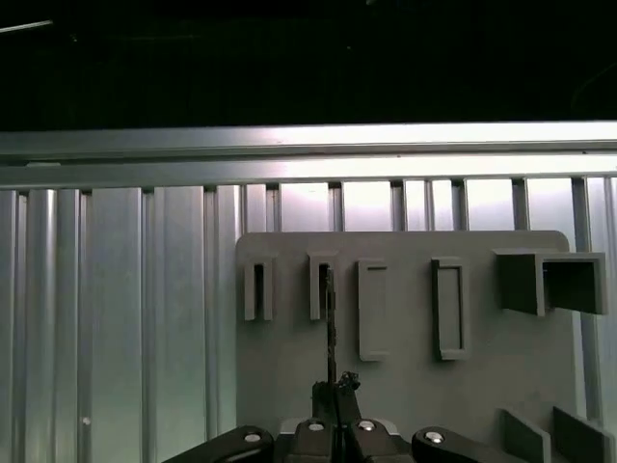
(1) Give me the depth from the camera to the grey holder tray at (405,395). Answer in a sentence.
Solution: The depth of the grey holder tray at (405,395) is 9.0 inches.
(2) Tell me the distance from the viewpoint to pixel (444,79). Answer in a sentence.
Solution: In this image, the depth of pixel (444,79) is roughly 39.9 inches.
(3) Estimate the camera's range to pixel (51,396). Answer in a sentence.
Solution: The distance between the camera and pixel (51,396) comes out to 9.1 inches.
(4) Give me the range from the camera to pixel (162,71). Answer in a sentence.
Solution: In camera coordinates, pixel (162,71) has a depth of 39.5 inches.
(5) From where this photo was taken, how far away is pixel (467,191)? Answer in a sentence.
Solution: The z-distance from the camera to pixel (467,191) is 9.6 inches.
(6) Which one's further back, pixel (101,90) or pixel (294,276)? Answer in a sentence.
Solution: Of pixel (101,90) and pixel (294,276), the more remote from the camera is pixel (101,90).
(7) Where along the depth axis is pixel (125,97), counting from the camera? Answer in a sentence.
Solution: By my estimate, pixel (125,97) is 40.1 inches from the camera.
